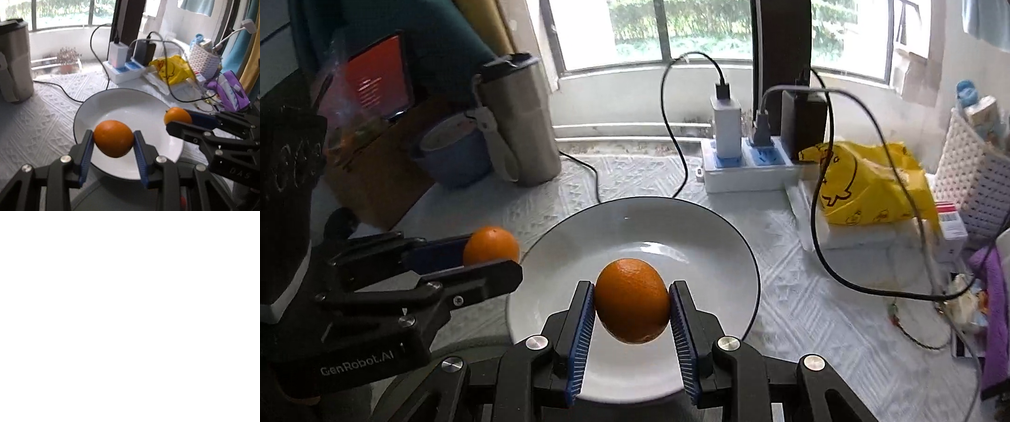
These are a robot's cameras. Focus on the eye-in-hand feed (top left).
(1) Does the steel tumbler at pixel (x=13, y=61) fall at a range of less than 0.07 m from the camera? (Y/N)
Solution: N.
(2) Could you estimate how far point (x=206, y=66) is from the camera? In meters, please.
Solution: Approximately 0.37 m.
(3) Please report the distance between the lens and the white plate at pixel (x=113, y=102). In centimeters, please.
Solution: Approximately 25 cm.
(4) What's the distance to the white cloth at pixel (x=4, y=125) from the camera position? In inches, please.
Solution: Approximately 6 in.
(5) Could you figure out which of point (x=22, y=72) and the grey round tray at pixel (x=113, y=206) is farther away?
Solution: Point (x=22, y=72).
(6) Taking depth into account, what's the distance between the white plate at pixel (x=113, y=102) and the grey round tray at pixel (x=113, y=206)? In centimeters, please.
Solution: Approximately 18 cm.
